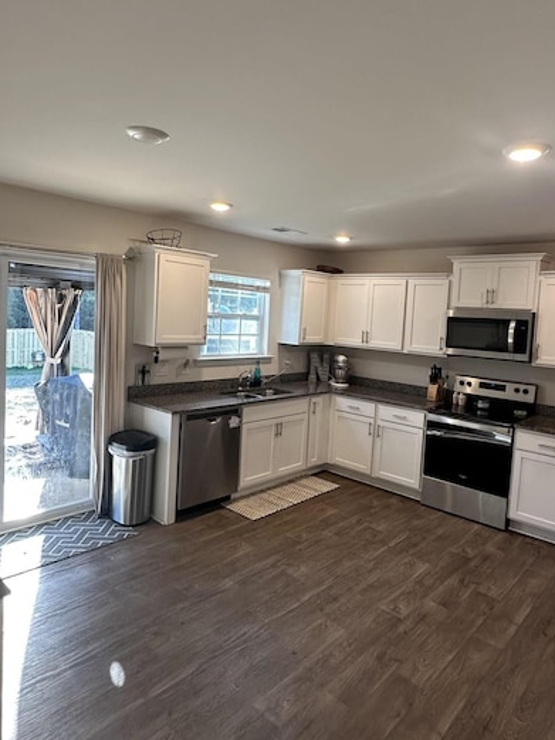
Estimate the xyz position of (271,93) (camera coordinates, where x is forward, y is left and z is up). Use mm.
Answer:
(1717, 15, 997)

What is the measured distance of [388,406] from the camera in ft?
16.0

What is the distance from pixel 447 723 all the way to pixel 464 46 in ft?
8.55

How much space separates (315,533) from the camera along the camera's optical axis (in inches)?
156

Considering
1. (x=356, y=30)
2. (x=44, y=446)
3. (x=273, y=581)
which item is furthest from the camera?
(x=44, y=446)

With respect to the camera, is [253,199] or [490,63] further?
[253,199]

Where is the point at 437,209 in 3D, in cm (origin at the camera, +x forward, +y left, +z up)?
(332, -113, 113)

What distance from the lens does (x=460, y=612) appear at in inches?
116

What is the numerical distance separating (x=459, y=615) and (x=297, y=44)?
303 cm

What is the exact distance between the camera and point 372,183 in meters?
2.81

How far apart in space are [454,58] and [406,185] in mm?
1422

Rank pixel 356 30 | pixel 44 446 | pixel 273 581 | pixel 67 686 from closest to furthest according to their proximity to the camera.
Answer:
pixel 356 30, pixel 67 686, pixel 273 581, pixel 44 446

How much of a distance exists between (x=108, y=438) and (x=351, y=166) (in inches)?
115

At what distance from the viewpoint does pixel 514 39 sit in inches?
49.6

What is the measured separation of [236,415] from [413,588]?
79.6 inches

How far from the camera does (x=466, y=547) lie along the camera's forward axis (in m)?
3.77

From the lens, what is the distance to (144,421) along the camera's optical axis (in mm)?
4271

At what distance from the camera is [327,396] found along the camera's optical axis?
5304mm

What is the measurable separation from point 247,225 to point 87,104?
254 cm

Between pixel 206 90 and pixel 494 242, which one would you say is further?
pixel 494 242

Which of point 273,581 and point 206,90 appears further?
point 273,581

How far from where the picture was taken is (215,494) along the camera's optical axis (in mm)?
4313

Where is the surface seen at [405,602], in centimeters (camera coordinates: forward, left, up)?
(304, -80, -142)
